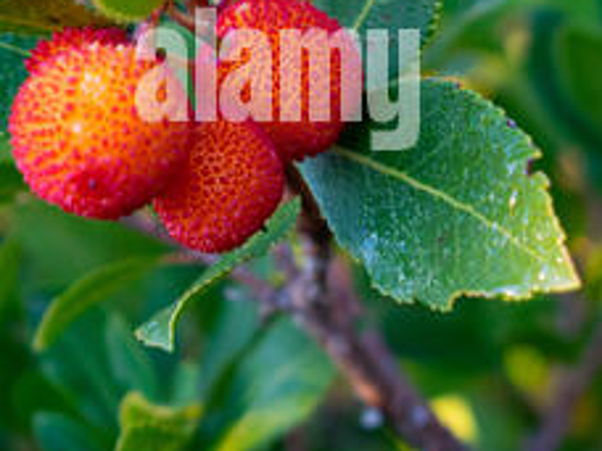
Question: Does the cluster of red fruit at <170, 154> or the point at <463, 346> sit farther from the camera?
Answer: the point at <463, 346>

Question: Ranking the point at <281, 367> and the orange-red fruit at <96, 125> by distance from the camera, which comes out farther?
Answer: the point at <281, 367>

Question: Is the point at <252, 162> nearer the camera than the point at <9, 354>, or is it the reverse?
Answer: the point at <252, 162>

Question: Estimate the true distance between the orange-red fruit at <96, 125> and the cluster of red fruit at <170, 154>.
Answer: approximately 1.0 cm

